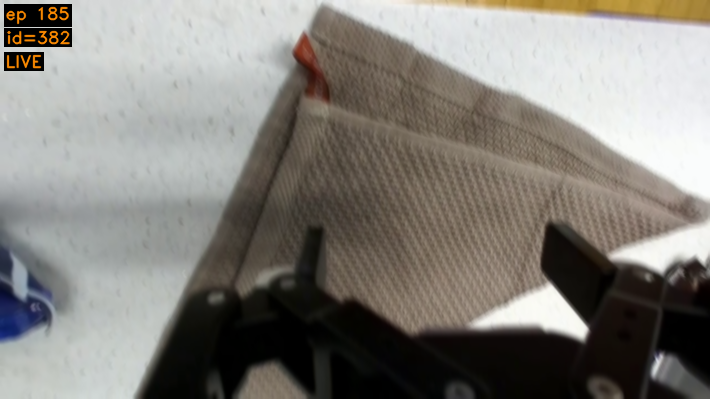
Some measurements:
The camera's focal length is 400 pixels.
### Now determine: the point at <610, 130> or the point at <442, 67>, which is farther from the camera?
That's the point at <610, 130>.

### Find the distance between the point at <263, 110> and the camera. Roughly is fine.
Its depth is about 23 cm.

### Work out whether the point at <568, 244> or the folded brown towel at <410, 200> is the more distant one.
The folded brown towel at <410, 200> is the farther one.

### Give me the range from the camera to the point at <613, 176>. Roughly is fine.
31 cm, roughly.

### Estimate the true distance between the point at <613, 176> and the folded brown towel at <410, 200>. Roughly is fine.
My estimate is 17 cm.

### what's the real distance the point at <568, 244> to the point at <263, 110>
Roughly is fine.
It comes to 17 cm.

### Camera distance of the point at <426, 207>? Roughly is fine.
It's about 28 cm away.

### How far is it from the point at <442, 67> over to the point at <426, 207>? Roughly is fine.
Around 9 cm.

